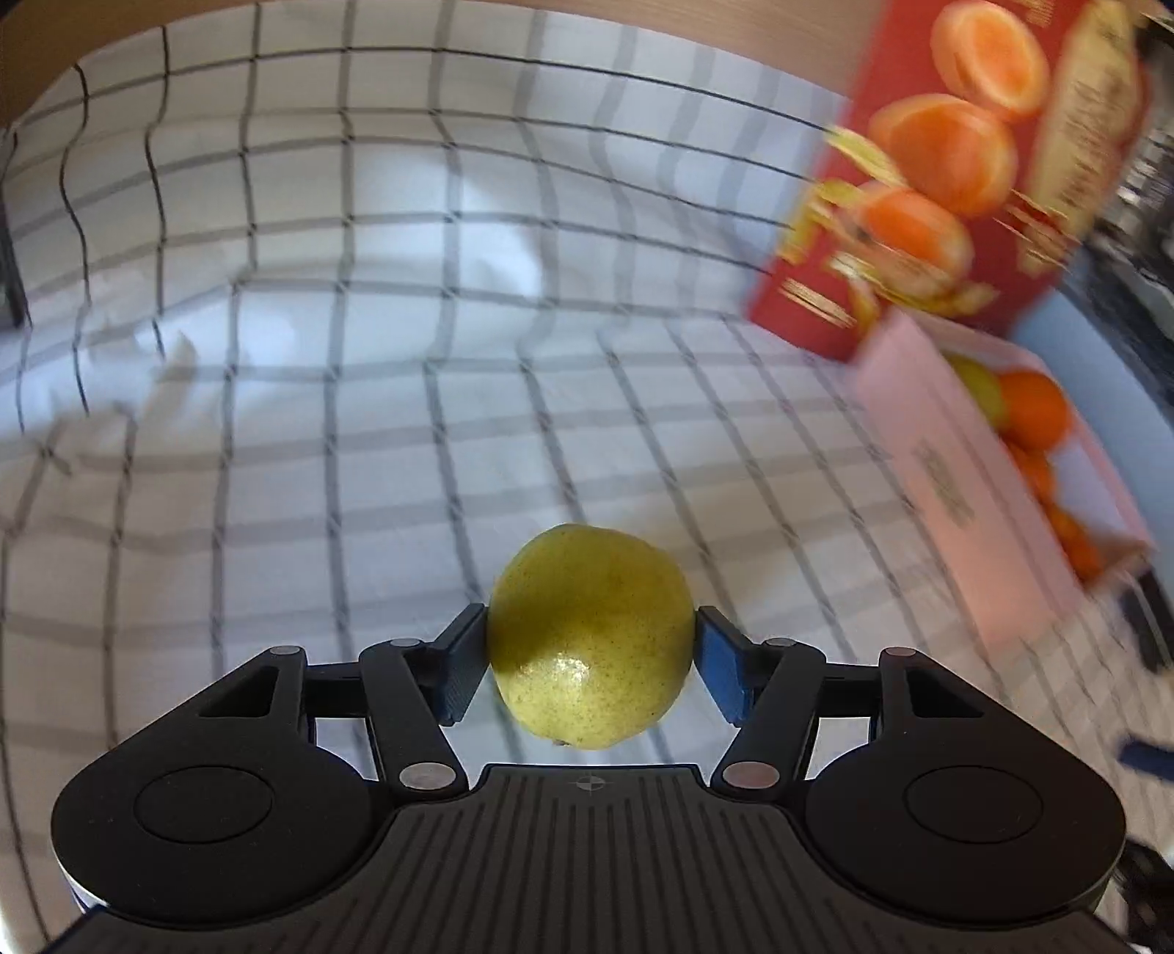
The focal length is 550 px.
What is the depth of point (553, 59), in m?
0.218
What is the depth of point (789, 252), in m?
0.293
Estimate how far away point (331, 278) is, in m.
0.205
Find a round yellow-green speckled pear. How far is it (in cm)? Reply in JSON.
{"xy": [591, 635], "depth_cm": 12.2}
